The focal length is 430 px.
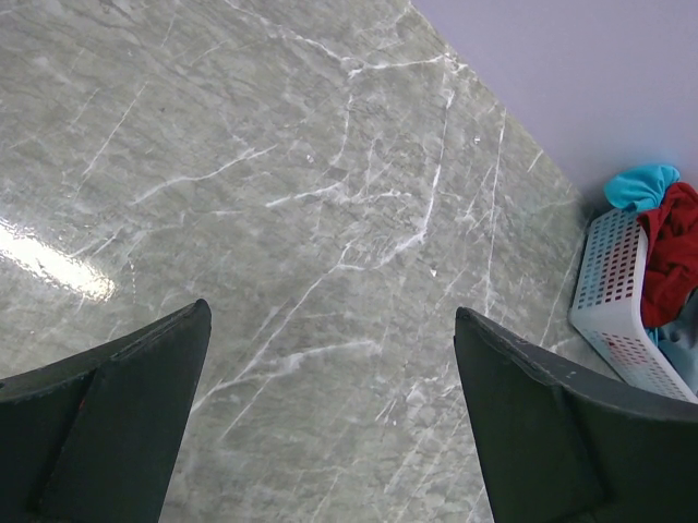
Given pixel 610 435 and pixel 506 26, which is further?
pixel 506 26

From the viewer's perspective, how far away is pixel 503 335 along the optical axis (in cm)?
11.5

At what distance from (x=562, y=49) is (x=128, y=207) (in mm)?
502

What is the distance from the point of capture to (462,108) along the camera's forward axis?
20.87 inches

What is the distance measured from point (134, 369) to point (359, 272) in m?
0.309

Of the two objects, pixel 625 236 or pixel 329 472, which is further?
pixel 625 236

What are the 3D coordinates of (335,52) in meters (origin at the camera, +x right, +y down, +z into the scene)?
(-0.012, -0.213, 0.426)

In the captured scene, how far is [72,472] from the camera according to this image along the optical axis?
7.7 centimetres

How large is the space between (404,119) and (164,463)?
1.399ft

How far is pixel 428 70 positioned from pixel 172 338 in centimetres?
48.2

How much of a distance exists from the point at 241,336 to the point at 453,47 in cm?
44.9

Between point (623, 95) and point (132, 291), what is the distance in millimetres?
583

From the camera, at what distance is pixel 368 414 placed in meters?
0.382

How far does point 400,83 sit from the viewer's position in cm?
47.4

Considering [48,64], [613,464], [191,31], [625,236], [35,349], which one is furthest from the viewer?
[625,236]

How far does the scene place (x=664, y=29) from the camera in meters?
0.445

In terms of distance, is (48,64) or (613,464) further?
(48,64)

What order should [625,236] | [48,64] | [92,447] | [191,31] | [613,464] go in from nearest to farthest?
[613,464], [92,447], [48,64], [191,31], [625,236]

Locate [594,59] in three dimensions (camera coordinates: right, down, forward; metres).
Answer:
(0.290, -0.240, 0.494)

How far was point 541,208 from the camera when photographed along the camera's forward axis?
1.961 feet

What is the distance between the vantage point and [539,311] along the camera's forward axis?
0.556m

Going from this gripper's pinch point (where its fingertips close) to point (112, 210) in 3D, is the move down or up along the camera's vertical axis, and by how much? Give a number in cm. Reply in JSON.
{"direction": "up", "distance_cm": 5.4}

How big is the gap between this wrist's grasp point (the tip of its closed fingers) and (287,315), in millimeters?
209

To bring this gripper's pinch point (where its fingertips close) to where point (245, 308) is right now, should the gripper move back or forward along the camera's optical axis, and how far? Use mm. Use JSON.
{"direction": "forward", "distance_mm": 184}

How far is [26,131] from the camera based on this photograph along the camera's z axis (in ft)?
0.884

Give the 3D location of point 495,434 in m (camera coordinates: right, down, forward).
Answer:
(0.038, 0.043, 0.108)

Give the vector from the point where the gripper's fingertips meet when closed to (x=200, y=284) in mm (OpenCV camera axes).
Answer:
(-103, -2, 167)
